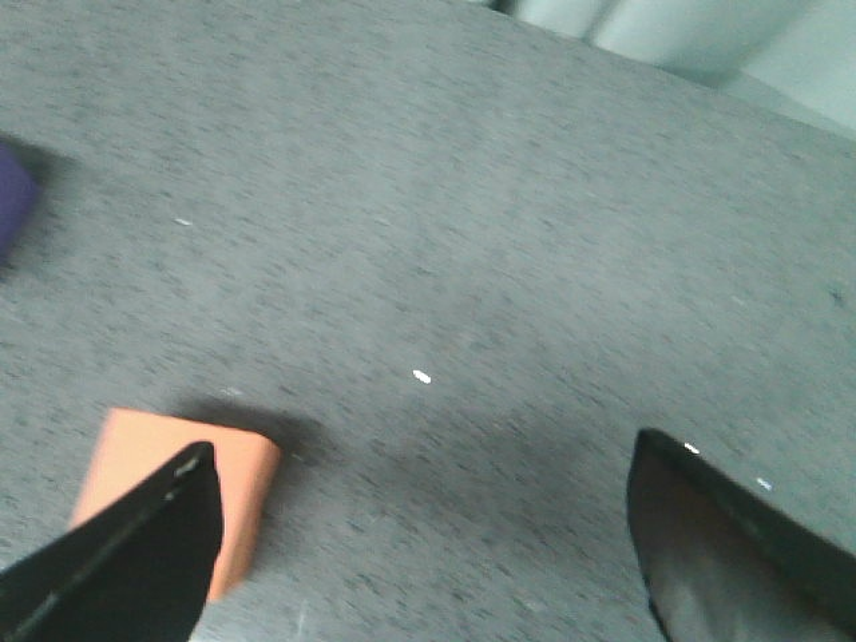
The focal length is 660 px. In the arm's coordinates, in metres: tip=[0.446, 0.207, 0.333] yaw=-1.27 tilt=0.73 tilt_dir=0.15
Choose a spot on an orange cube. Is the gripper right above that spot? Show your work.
Orange cube: pixel (146, 448)
Going straight down, the gripper lands at: (383, 532)
Error right in the picture ≈ -0.092 m
Error up in the picture ≈ 0.030 m
Picture right, in the arm's axes = (cos(yaw), sin(yaw)) = (cos(-1.27), sin(-1.27)) = (0.296, -0.955)
Picture up, in the arm's axes = (-sin(yaw), cos(yaw)) = (0.955, 0.296)
Move = error right * picture right + error up * picture up = -0.092 * (0.296, -0.955) + 0.030 * (0.955, 0.296) = (0.001, 0.097) m
New position = tip + move = (0.446, 0.207) + (0.001, 0.097) = (0.447, 0.304) m
Distance to move = sqrt(0.001^2 + 0.097^2) = 0.097 m
Lined up (within 0.02 m)? 0.097 >= 0.02, so no
